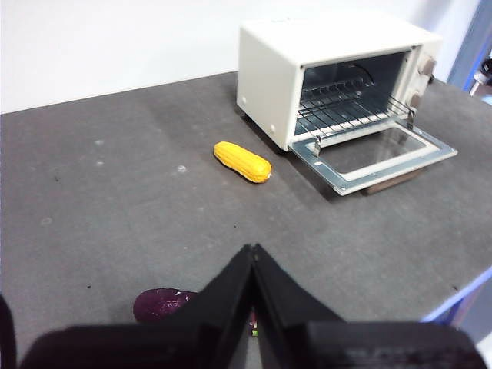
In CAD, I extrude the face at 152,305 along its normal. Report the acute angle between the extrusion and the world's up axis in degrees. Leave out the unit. 27
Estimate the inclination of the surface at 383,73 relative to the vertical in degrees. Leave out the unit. 4
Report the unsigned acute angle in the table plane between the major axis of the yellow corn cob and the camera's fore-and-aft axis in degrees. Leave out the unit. 52
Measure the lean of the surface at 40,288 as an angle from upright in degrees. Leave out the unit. 90
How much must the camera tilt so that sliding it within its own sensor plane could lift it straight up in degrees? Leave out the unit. 41
